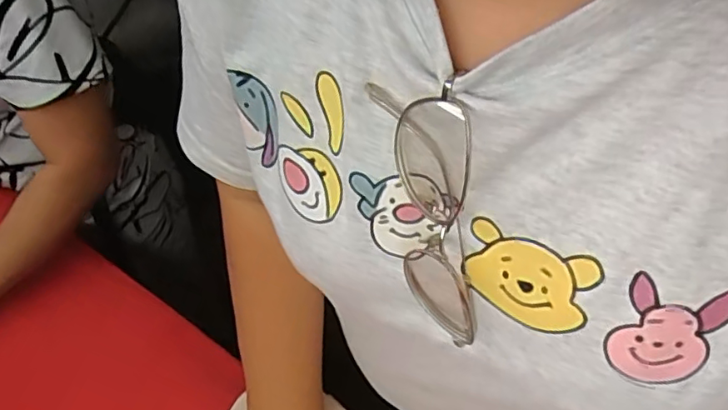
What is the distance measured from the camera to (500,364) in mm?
284

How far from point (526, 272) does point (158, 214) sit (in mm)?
798

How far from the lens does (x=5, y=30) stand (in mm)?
568

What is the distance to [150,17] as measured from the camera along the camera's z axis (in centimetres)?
127.8

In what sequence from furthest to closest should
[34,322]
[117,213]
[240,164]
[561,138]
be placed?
1. [117,213]
2. [34,322]
3. [240,164]
4. [561,138]

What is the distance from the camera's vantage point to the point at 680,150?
0.619 feet

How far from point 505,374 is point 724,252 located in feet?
0.40

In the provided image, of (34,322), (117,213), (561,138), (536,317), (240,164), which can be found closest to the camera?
(561,138)

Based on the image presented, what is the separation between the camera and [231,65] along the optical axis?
0.977 feet

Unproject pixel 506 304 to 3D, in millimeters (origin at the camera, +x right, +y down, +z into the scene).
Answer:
(65, 45, 264)

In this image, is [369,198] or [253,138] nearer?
[369,198]

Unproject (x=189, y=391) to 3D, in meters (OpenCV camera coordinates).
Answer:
(-0.190, 0.202, 0.627)

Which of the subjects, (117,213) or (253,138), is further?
(117,213)

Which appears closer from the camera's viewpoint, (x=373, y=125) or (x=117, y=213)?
(x=373, y=125)

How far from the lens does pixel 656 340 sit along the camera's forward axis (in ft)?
0.74

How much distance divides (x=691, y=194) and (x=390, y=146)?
0.394 ft

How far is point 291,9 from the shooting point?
25.8 cm

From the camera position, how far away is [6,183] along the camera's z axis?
769mm

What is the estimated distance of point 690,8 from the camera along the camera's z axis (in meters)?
0.17

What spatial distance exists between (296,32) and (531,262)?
0.14 metres

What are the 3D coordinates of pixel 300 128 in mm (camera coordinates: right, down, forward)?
(-31, -37, 282)

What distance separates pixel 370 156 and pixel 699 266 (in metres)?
0.14

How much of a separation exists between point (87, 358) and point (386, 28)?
21.49 inches
